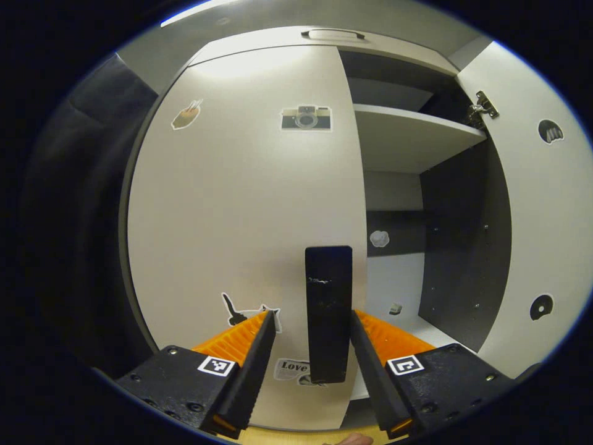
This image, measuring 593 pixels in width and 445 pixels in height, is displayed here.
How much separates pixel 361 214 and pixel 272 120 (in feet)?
0.410

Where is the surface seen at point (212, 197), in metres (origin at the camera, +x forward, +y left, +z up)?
(0.158, 0.072, 0.024)

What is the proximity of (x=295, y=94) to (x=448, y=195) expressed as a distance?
14.10 inches

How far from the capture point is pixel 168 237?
0.519 feet

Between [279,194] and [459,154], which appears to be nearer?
[279,194]

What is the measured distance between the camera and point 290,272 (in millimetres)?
151

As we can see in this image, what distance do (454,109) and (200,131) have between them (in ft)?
1.347

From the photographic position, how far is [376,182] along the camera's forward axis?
1.443ft

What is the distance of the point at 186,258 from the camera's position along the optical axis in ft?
0.513

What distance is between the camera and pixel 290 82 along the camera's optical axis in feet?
0.537

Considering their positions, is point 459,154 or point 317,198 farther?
point 459,154

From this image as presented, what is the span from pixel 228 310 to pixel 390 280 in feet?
1.361

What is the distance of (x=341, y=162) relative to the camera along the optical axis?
154 millimetres

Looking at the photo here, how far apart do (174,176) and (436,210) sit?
1.577ft

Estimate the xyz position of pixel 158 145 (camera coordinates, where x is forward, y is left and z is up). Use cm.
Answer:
(16.6, 15.7, 9.8)

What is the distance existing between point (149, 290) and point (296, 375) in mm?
187

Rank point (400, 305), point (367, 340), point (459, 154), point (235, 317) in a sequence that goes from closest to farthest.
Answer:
point (367, 340)
point (235, 317)
point (459, 154)
point (400, 305)

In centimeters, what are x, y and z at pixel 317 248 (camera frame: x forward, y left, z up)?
(11.6, -1.3, -1.7)

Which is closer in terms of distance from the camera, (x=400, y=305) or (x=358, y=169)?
(x=358, y=169)

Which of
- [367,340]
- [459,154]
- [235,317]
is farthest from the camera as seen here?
[459,154]

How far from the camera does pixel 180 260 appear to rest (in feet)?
0.514

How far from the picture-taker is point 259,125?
0.528ft

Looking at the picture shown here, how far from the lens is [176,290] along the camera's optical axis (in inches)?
6.14
